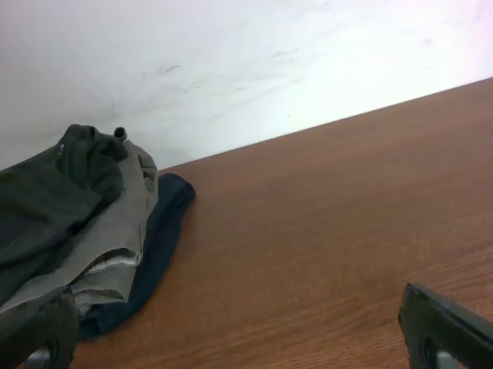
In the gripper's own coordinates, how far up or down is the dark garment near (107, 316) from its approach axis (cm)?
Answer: Just 17 cm down.
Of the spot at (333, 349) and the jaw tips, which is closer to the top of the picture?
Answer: The jaw tips are nearer the top of the picture than the spot at (333, 349).
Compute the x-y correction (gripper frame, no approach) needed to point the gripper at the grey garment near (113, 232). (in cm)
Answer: To center the grey garment near (113, 232) on the tool axis, the gripper moves 12 cm left and 11 cm down.
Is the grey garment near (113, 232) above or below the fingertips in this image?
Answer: In the image, the grey garment near (113, 232) is above the fingertips.
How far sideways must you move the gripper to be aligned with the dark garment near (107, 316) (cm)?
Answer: Roughly 12 cm left for the dark garment near (107, 316).
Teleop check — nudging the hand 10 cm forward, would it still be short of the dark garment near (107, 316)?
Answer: Yes.
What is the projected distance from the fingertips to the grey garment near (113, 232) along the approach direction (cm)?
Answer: Around 19 cm forward.
